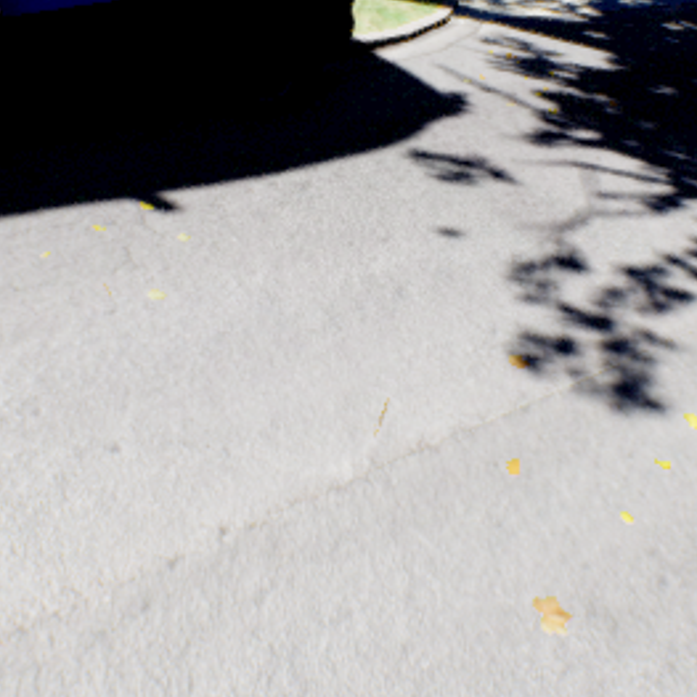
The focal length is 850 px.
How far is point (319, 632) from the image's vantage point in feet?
11.6

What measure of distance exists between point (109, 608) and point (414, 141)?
4500 millimetres

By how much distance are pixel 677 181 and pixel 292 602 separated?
502cm

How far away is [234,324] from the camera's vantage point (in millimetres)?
4783

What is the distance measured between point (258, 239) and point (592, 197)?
2747 mm

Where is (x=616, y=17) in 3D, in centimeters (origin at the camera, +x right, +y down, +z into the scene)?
(344, -424, 1022)

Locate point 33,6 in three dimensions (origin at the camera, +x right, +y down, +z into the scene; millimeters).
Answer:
(-2033, -2197, 5118)

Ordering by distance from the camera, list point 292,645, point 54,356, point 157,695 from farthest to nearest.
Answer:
point 54,356 > point 292,645 > point 157,695

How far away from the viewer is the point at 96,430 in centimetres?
409

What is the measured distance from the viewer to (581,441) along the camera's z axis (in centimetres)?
452

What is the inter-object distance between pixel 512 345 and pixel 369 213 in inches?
58.5

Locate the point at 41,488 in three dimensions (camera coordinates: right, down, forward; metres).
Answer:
(-1.31, 0.56, 3.82)

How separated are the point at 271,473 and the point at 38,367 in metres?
1.31

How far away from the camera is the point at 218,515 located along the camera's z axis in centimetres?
386

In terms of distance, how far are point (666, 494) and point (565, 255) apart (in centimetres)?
198

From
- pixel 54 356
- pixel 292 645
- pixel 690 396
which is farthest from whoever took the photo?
pixel 690 396

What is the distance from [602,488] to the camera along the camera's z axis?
14.1ft

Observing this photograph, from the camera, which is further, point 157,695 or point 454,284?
point 454,284

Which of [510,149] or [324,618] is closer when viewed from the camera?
[324,618]

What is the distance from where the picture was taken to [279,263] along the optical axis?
5.27m

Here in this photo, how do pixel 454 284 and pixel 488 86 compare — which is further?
pixel 488 86

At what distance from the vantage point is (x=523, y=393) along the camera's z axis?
472 centimetres

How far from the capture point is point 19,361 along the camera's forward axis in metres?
4.34
